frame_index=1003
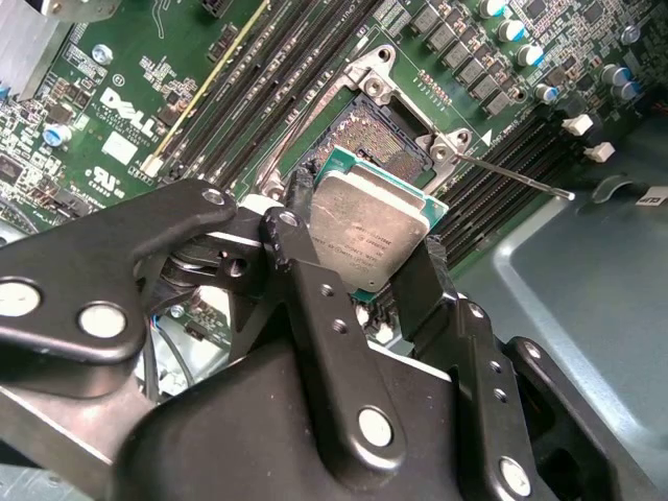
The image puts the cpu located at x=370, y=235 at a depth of 142 mm.
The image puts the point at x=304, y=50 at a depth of 181 mm.
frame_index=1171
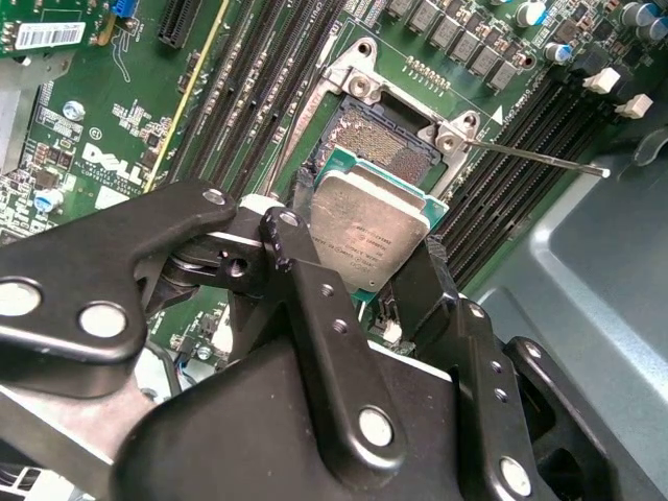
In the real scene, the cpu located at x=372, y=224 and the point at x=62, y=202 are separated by 148 mm, point to point.
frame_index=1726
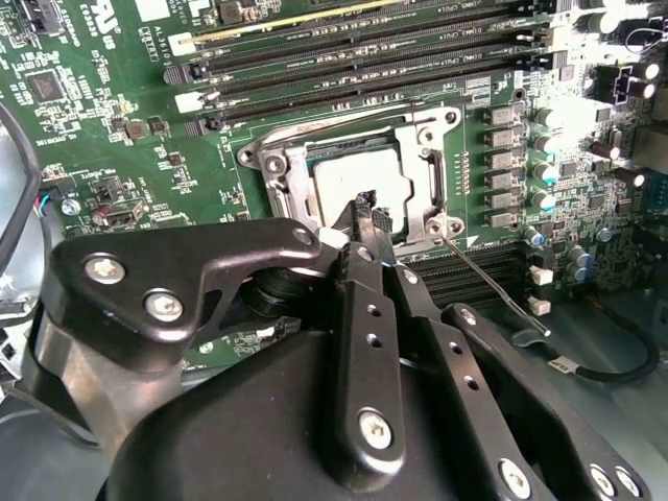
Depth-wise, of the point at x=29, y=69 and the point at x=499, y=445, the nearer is the point at x=499, y=445.
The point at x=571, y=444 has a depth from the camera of 83 mm.
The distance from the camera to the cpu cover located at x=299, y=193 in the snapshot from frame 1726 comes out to 191 mm.
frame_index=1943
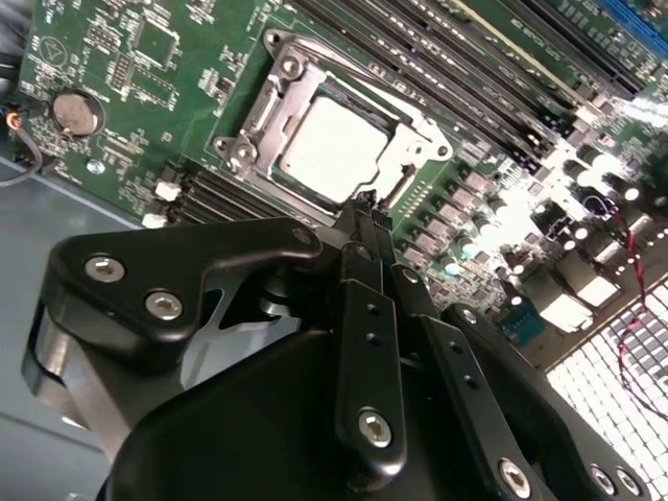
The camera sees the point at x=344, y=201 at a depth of 212 mm.
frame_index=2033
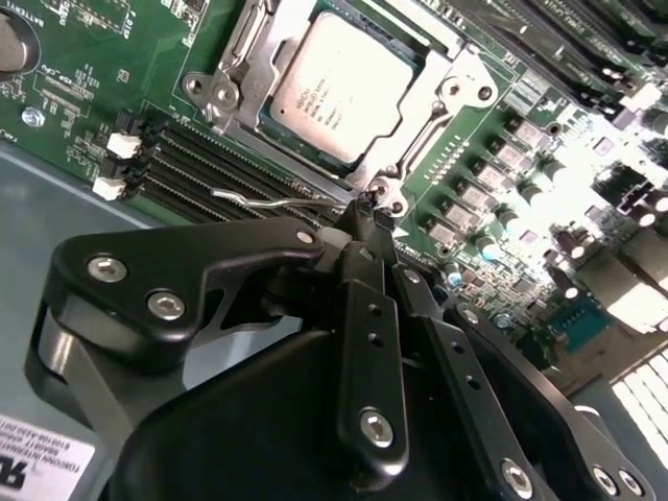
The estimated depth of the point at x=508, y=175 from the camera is 169 mm.
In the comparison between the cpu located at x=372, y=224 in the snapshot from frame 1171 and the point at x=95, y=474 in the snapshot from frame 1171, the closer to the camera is the point at x=95, y=474 in the snapshot from frame 1171.
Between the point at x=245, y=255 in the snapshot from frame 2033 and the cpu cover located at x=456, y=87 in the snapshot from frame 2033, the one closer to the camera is the point at x=245, y=255 in the snapshot from frame 2033.
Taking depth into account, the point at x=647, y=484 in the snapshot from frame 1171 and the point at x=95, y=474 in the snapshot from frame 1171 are 103 mm apart.
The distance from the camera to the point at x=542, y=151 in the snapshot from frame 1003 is 210 mm.
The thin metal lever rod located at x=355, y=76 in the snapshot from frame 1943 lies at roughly 186 mm from the camera.
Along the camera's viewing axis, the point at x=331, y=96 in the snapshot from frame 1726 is 178 mm out.
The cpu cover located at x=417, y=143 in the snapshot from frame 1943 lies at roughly 196 mm from the camera.
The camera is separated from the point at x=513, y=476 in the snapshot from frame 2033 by 64 mm.
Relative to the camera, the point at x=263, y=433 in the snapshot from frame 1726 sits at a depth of 64 mm.
